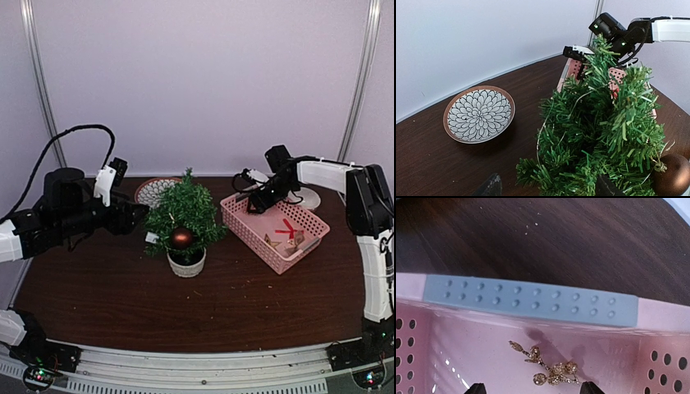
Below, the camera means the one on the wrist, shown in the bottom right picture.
distance camera to the grey-blue handle at pixel (x=528, y=301): 5.7 centimeters
the gold beaded sprig at pixel (x=552, y=370) forward distance from tips along the tool axis: 3.4 centimeters
the grey-blue handle at pixel (x=528, y=301) vertical displacement from gripper boresight, wrist camera: up by 6.3 centimeters
fingertip-to-gold beaded sprig at pixel (x=552, y=370) lateral offset: right by 1.5 centimeters
